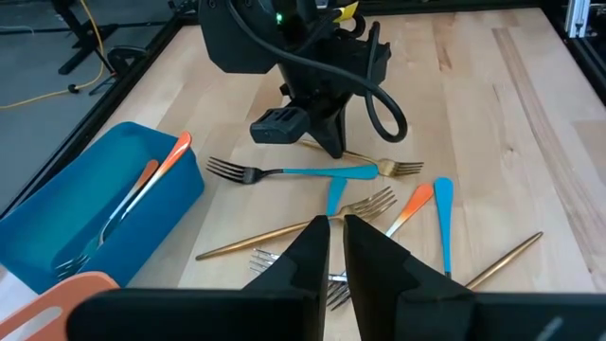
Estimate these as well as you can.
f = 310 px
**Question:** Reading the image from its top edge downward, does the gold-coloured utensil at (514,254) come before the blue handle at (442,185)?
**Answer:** no

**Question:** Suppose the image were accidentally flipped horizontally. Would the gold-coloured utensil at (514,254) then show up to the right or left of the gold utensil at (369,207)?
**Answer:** left

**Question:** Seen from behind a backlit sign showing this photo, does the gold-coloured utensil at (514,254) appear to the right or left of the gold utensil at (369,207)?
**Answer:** left

